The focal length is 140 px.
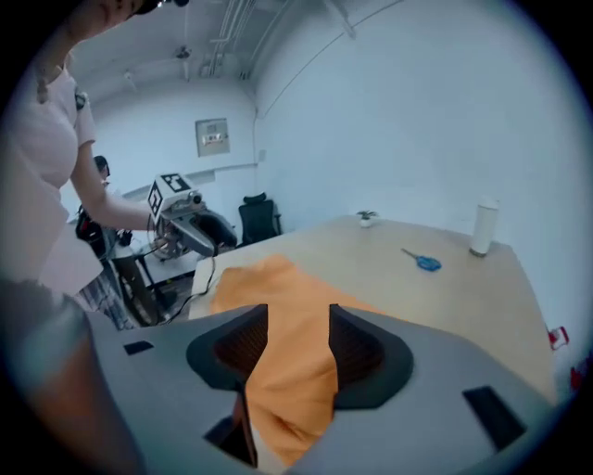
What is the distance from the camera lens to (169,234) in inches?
7.75

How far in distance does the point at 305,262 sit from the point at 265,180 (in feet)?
6.205

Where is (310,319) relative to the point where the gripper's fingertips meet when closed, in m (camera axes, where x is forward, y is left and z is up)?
(0.134, -0.032, -0.102)

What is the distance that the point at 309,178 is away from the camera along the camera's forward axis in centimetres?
127.5

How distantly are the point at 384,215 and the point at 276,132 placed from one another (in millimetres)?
1540

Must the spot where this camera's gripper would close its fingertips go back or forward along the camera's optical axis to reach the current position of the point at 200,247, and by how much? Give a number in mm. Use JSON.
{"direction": "forward", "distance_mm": 96}

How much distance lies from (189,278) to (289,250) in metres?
2.115

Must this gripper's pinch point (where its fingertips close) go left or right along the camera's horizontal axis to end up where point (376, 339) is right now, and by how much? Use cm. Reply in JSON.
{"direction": "right", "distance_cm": 4.7}

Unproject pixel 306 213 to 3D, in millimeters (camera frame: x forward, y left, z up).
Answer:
(1473, -91, 246)

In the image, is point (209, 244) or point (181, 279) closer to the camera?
point (209, 244)

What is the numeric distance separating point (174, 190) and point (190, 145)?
207.3 centimetres

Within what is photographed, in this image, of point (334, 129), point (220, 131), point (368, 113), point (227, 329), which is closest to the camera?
point (227, 329)

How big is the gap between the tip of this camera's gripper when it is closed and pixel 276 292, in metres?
0.230

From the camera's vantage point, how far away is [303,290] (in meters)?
0.320

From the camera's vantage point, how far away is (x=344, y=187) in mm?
985

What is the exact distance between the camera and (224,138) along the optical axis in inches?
64.28

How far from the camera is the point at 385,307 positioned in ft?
0.775

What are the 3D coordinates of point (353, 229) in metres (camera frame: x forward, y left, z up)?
(0.692, -0.287, 0.038)

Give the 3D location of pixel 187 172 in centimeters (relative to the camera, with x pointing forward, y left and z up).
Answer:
(149.7, 147.1, 86.9)

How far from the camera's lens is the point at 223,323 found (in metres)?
0.071

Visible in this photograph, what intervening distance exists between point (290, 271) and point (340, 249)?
22.3 cm

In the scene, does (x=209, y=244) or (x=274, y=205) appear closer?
(x=209, y=244)

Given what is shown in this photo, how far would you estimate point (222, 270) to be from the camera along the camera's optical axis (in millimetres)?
464

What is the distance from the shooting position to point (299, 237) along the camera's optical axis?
27.24 inches

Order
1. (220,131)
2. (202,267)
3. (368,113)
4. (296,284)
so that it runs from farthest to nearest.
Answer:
1. (220,131)
2. (368,113)
3. (202,267)
4. (296,284)

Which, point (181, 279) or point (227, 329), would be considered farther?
point (181, 279)

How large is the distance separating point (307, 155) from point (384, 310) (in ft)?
4.330
